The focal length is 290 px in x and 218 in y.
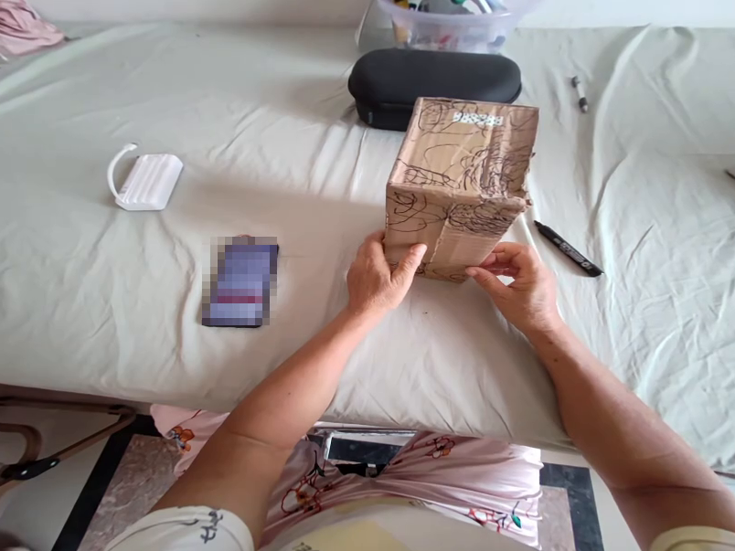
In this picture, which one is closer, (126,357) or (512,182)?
(512,182)

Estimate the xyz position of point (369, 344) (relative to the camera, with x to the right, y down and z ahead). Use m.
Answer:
(0.002, 0.116, 0.357)

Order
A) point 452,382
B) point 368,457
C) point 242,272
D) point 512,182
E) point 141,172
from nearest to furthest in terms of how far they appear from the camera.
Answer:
point 512,182, point 452,382, point 242,272, point 141,172, point 368,457

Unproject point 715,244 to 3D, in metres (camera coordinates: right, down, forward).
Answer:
(0.497, -0.058, 0.424)

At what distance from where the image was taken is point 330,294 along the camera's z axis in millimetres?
391

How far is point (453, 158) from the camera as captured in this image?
0.794 feet

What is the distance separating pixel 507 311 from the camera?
0.32 meters

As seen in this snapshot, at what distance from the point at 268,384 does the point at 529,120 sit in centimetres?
40.3

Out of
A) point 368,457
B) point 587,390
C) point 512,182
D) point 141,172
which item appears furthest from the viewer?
point 368,457

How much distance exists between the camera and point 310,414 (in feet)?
0.96

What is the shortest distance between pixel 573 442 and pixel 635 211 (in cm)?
44.0

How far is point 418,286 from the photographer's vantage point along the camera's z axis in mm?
396

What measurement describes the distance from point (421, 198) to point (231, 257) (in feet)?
1.07

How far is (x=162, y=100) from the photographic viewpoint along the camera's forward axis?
635mm

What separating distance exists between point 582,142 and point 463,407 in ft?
2.02

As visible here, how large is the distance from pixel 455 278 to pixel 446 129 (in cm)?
21.7

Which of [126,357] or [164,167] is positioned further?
[164,167]

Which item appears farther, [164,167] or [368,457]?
[368,457]

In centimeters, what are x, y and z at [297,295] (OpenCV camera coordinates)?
(-9.8, 3.7, 39.4)

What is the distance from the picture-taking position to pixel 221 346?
0.36 meters

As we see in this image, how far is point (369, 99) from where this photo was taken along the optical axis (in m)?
0.51

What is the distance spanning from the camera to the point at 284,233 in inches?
17.51

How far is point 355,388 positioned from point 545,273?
0.882 ft
